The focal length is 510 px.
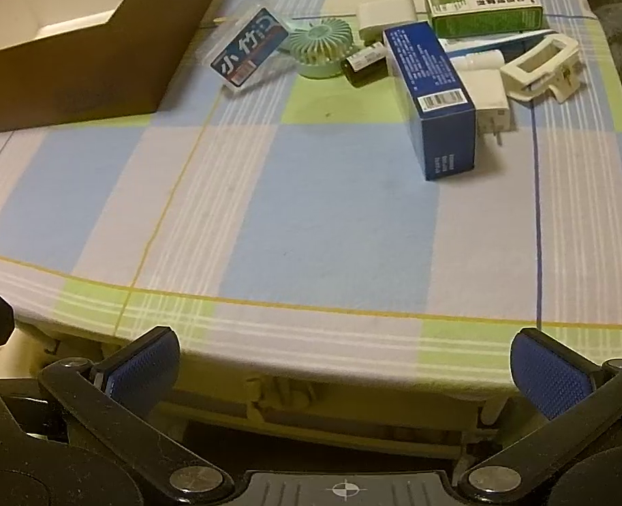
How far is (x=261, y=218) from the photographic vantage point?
39.3 cm

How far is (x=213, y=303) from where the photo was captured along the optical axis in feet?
1.188

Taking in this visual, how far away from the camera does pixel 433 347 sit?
308 millimetres

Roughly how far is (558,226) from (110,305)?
34.2cm

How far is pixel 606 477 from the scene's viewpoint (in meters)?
0.053

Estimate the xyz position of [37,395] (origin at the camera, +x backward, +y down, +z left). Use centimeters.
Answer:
(-8.1, 2.7, 5.0)

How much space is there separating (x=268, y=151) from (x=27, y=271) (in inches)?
9.84

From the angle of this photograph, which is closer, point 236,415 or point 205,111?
point 205,111

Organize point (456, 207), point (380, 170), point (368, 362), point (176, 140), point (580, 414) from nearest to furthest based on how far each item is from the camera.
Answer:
point (580, 414) < point (368, 362) < point (456, 207) < point (380, 170) < point (176, 140)

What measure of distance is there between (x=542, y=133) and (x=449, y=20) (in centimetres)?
15.8

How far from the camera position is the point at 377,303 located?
0.334m

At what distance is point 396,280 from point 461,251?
1.94 inches

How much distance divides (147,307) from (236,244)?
3.30 inches

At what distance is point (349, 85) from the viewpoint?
0.457 m

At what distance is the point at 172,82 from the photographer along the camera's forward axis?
1.714ft

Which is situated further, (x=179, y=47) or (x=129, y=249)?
(x=179, y=47)

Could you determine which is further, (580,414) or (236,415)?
(236,415)

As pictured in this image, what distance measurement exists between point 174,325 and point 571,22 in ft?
1.572

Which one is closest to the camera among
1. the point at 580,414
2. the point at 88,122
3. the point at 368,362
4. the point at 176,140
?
the point at 580,414

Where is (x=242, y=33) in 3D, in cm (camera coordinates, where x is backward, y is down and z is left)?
(-43.9, -20.1, 6.6)

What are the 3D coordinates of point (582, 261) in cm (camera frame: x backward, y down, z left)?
(-31.0, 0.9, -18.2)

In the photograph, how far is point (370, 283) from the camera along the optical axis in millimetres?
342

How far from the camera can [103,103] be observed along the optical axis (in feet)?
1.626
